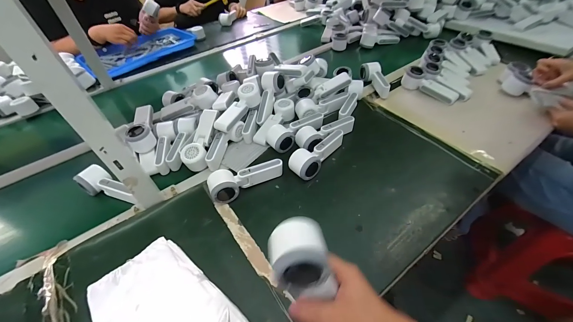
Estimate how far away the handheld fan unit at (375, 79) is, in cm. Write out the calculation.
Endpoints: (366, 62), (384, 98)
Actual size ~ 12.7 cm
Size in pixels = sqrt((384 - 366)**2 + (98 - 62)**2) = 40 px
Focal length ~ 250 px
Distance from the camera = focal length * actual size / size in pixels = 250 * 12.7 / 40 = 79.4 cm
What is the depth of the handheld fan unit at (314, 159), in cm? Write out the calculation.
Endpoints: (340, 129), (300, 178)
Actual size ~ 14.9 cm
Size in pixels = sqrt((340 - 300)**2 + (178 - 129)**2) = 63 px
Distance from the camera = focal length * actual size / size in pixels = 250 * 14.9 / 63 = 59.1 cm
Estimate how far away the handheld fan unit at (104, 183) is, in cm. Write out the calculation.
Endpoints: (88, 166), (135, 204)
Actual size ~ 13.8 cm
Size in pixels = sqrt((135 - 88)**2 + (204 - 166)**2) = 60 px
Distance from the camera = focal length * actual size / size in pixels = 250 * 13.8 / 60 = 57.5 cm
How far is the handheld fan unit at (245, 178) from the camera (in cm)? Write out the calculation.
Endpoints: (207, 188), (282, 174)
Actual size ~ 17.1 cm
Size in pixels = sqrt((282 - 207)**2 + (188 - 174)**2) = 76 px
Distance from the camera = focal length * actual size / size in pixels = 250 * 17.1 / 76 = 56.2 cm
